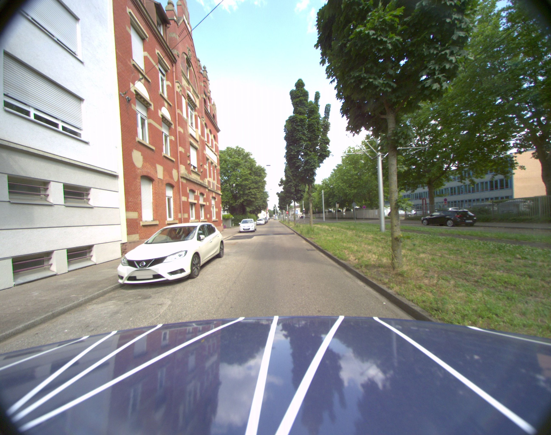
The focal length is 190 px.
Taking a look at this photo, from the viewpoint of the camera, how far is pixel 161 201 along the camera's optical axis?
11.3 metres

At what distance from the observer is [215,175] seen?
72.8 feet

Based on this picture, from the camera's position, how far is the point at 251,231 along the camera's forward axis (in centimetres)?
2084

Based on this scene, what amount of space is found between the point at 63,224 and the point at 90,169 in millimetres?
2177

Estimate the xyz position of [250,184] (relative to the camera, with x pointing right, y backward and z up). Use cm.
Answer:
(-531, -3903, 700)

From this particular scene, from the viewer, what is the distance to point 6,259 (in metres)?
4.71

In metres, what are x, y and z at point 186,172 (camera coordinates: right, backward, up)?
(-6.70, -14.33, 3.47)

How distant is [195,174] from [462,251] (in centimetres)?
1705

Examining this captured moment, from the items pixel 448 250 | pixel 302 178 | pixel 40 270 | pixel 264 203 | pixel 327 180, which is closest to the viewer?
pixel 40 270

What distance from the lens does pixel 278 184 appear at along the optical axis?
114 ft

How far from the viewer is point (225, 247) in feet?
38.0

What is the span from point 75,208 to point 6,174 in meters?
1.90

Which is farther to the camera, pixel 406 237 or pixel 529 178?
pixel 529 178

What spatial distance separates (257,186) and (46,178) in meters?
34.4

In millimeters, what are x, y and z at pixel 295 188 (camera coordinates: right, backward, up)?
(2527, -25625, 4063)

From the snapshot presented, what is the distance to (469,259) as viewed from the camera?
5895 mm

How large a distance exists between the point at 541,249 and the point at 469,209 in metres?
17.2

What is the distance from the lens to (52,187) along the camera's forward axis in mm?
5767

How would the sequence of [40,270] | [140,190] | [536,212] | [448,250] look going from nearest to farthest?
[40,270], [448,250], [140,190], [536,212]

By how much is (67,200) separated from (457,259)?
41.3 feet

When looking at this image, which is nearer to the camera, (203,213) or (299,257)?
(299,257)

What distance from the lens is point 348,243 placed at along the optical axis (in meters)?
10.0
